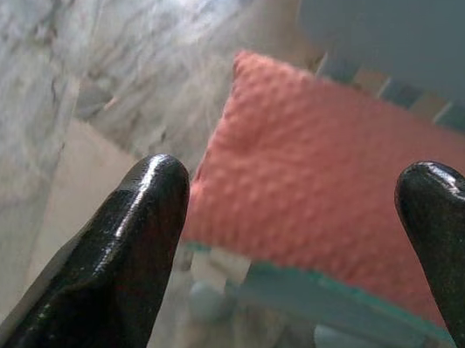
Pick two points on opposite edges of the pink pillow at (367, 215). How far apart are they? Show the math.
True size: about 20.8 cm
Opposite edges: (344, 282), (404, 110)
Size in pixels = sqrt((404 - 344)^2 + (282 - 110)^2) = 182 px
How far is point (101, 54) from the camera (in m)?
0.937
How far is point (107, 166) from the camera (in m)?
0.789
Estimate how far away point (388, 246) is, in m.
0.343
